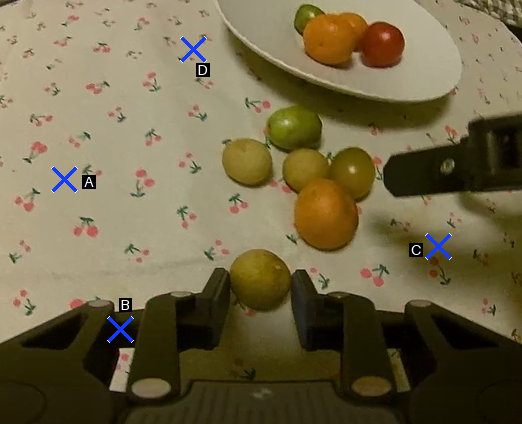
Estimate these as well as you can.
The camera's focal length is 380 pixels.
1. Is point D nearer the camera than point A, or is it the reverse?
point A
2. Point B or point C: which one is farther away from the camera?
point C
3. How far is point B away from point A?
0.139 m
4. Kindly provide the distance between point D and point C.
0.229 m
